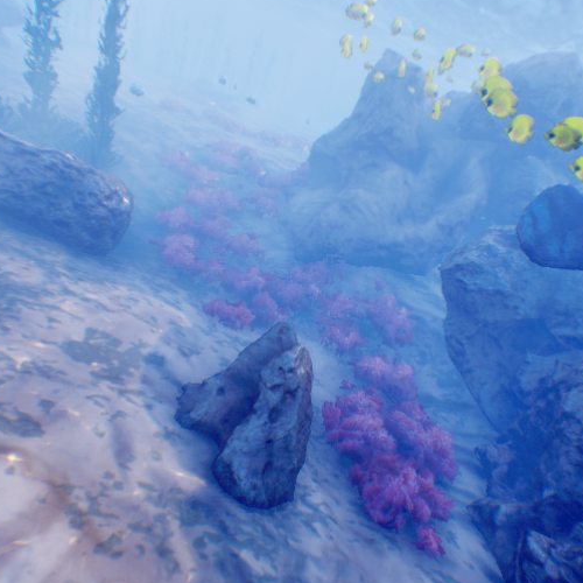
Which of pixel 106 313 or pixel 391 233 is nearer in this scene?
pixel 106 313

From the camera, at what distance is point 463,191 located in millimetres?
14241

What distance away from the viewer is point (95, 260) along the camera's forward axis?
30.6 ft

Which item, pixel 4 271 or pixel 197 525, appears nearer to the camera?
pixel 197 525

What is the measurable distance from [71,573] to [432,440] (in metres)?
6.80

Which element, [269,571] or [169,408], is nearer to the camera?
[269,571]

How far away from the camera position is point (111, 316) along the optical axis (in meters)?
7.26

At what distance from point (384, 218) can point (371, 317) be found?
13.7ft

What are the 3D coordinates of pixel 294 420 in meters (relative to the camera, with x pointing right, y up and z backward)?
(0.07, -1.81, -5.48)

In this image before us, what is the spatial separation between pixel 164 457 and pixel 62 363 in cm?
201

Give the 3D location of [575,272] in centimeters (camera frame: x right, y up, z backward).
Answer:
(782, 54, -965)

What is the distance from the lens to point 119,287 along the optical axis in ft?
28.2

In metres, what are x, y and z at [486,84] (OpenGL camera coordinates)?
(3.60, 3.82, -6.32)

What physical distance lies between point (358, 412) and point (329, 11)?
47386mm

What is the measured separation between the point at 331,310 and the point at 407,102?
8.85m

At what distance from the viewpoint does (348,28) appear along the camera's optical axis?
45425 millimetres

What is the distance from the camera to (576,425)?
6.12 m

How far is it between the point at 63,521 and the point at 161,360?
371 cm

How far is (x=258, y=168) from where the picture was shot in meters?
18.4

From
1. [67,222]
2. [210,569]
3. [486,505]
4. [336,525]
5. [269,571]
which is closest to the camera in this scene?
[210,569]

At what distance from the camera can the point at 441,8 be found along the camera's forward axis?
25507mm

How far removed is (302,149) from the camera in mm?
26419

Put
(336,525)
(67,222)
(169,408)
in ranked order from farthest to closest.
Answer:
(67,222), (169,408), (336,525)
